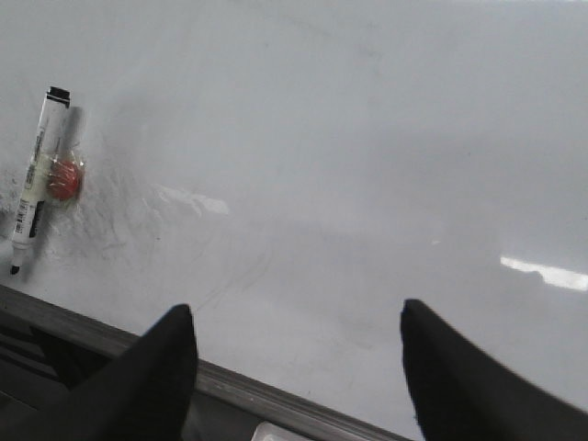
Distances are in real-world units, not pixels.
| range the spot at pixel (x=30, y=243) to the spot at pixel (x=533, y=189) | 35.0 centimeters. |
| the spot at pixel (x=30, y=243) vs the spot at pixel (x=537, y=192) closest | The spot at pixel (x=537, y=192). |
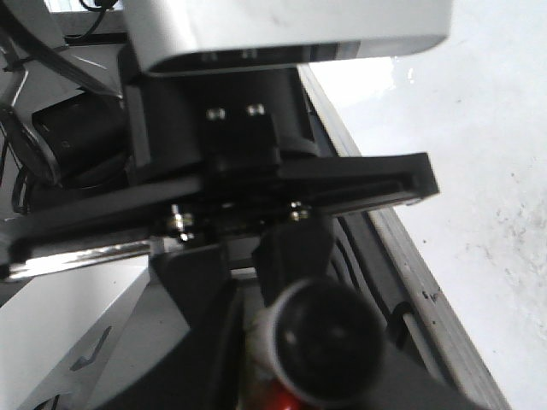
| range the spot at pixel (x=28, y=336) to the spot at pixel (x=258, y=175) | 36.6 centimeters. |
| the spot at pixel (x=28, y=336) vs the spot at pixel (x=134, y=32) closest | The spot at pixel (x=134, y=32). |
